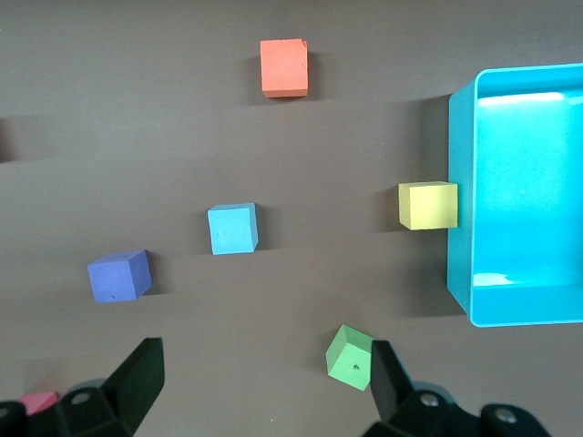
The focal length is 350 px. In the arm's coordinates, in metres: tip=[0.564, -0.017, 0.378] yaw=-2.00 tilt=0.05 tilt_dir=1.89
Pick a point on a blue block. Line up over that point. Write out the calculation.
Blue block: pixel (231, 222)
Spot straight below the gripper: (293, 221)
Gap right in the image ≈ -0.082 m
Gap up in the image ≈ 0.010 m
Image right, in the arm's axes = (cos(yaw), sin(yaw)) = (cos(-2.00), sin(-2.00)) = (-0.416, -0.909)
Image up, in the arm's axes = (-sin(yaw), cos(yaw)) = (0.909, -0.416)
Move = gap right × image right + gap up × image up = -0.082 × (-0.416, -0.909) + 0.010 × (0.909, -0.416) = (0.043, 0.070) m
Goal = tip + move = (0.564, -0.017) + (0.043, 0.070) = (0.607, 0.053) m
Length of the move = √(0.043² + 0.070²) = 0.082 m
Lined up before the move (within 0.02 m)? 0.082 ≥ 0.02, so no
